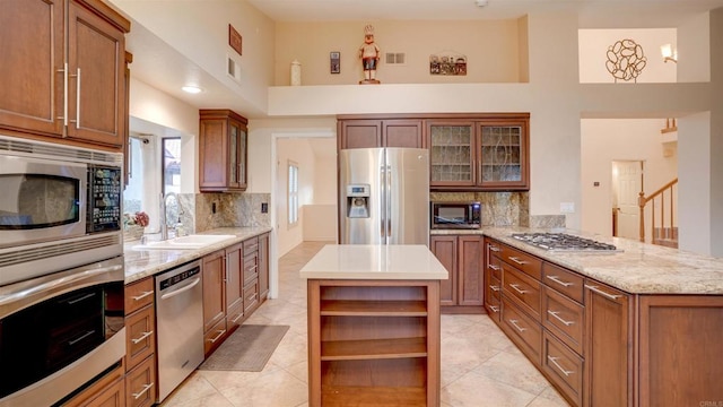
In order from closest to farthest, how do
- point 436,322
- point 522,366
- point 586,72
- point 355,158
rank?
1. point 436,322
2. point 522,366
3. point 355,158
4. point 586,72

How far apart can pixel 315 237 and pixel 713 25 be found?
26.0 ft

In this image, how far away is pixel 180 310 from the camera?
2248mm

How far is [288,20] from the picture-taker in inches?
166

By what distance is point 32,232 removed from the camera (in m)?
1.21

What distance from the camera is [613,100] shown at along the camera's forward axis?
3844 millimetres

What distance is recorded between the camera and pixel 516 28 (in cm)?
417

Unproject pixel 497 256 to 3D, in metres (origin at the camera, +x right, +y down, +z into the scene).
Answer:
(1.30, 0.50, 3.31)

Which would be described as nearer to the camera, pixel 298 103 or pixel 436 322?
pixel 436 322

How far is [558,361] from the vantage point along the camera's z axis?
218 cm

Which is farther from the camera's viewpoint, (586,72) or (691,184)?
(586,72)

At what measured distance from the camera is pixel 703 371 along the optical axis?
154cm

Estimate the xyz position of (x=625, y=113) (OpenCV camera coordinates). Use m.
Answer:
(2.96, -1.01, 3.89)

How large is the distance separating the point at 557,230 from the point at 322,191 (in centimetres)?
711

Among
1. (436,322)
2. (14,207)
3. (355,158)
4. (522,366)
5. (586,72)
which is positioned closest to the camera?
(14,207)

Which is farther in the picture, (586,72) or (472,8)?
(586,72)

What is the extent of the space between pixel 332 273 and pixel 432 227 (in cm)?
225

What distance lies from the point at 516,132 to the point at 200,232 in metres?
3.60

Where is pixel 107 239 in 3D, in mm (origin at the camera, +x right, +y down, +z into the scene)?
(-1138, 160, 1553)

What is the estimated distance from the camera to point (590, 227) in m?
7.25

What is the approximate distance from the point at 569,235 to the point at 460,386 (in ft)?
5.59

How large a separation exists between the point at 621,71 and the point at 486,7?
3.15 meters

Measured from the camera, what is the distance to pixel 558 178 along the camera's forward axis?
12.6ft
